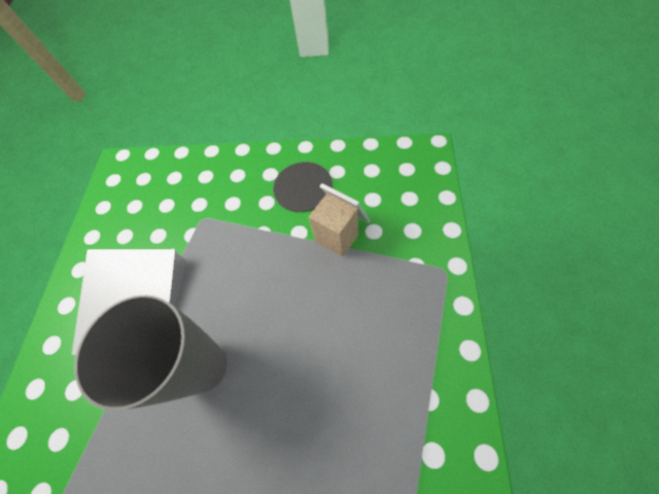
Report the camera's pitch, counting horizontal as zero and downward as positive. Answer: 64 deg
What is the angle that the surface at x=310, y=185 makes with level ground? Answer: 0 deg
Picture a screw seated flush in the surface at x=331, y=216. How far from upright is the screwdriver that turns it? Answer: 0 deg
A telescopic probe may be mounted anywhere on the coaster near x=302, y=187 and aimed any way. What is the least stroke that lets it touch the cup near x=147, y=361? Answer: 202 mm
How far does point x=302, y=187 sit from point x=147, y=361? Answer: 296 mm
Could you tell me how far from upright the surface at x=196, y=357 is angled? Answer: 6 deg
